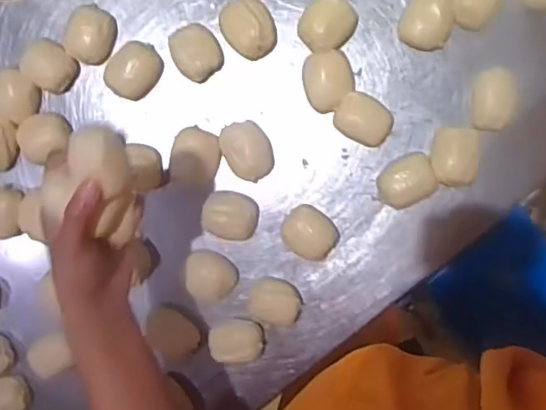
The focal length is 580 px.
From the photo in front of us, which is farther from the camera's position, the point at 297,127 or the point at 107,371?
the point at 297,127

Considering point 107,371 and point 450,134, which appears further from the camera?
point 450,134

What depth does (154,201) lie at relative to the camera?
61.7cm

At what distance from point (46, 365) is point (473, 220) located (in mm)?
502

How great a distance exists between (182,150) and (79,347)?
0.232m

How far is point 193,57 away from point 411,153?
0.247 m

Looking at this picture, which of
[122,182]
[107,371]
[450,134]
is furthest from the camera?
[450,134]

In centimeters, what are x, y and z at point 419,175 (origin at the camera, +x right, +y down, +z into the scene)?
(14.9, -3.0, 58.7)

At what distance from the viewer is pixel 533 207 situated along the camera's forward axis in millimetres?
694

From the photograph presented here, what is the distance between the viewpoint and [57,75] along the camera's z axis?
24.39 inches

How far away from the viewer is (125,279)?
470 mm

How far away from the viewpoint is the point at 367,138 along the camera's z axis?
592 millimetres

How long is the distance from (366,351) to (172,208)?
27.7 centimetres

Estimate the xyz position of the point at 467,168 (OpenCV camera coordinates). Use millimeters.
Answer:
(196, -37, 582)

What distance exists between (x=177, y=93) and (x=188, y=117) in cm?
2.8

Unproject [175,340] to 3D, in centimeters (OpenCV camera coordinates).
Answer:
(-14.2, 19.7, 84.3)

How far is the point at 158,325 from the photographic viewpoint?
2.726 ft

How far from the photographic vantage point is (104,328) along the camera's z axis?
45.9cm

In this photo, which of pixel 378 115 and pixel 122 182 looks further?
pixel 378 115

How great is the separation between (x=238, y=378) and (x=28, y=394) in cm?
24.3

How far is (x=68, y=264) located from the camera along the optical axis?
1.397 ft

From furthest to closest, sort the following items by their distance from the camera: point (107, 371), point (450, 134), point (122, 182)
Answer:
point (450, 134), point (107, 371), point (122, 182)

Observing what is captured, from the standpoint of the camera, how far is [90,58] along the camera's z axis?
24.00 inches
